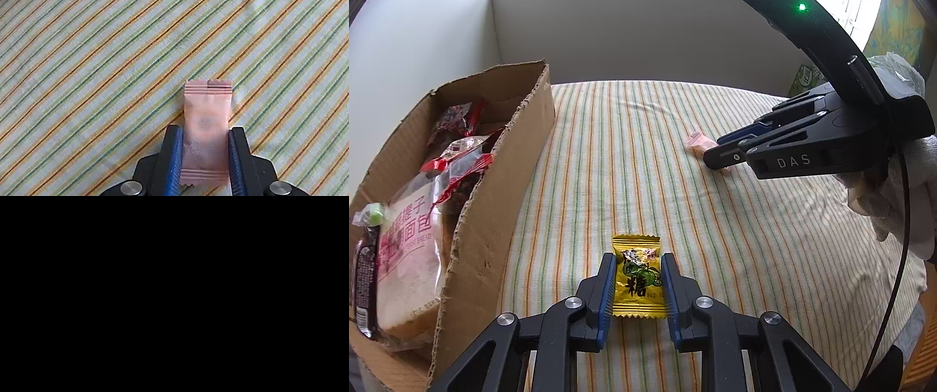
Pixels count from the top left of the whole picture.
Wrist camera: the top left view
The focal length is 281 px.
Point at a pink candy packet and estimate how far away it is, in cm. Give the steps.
Location: (207, 133)
Edge pixels: (204, 186), (208, 80)
Size in the image = sqrt((208 - 204)**2 + (186 - 80)**2) = 106 px
True size ~ 4.9 cm
Depth = focal length * true size / size in the image = 281 * 4.9 / 106 = 13.0 cm
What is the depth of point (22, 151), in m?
0.123
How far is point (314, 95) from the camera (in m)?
0.135
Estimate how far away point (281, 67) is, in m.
0.140
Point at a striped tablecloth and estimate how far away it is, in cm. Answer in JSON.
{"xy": [291, 4], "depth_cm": 15.4}
